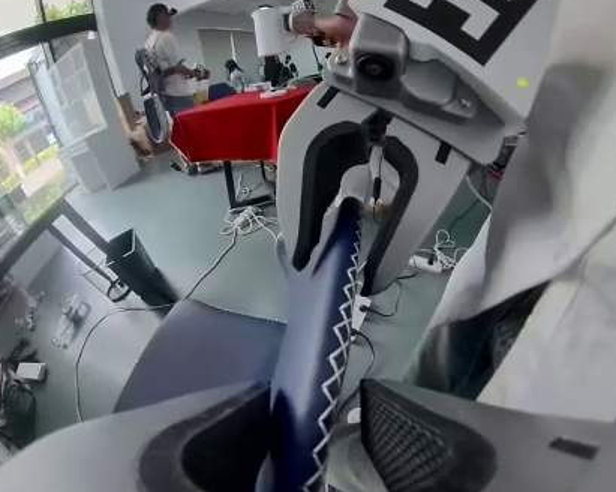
Operator: which one closer to camera, the surface at (343, 144) or the surface at (284, 291)?
Robot: surface at (343, 144)
Operator: quick check: the surface at (227, 176) or the surface at (424, 438) closer to cam?
Robot: surface at (424, 438)
Operator: is the surface at (385, 90) behind the surface at (370, 303) depth-wise
Robot: No.
Operator: Find out if the surface at (379, 333) is farther than 2000 mm from the camera
Robot: No.
Operator: Determine the distance from the surface at (379, 333) to the surface at (284, 291). (in millimeters) A rough figure will do. Leave out the unit.
Robot: 510
Operator: Length of the straight line joining the surface at (424, 438) and the surface at (227, 176), in millimeters? A rough figure will do. Leave out the unit.
Robot: 1652
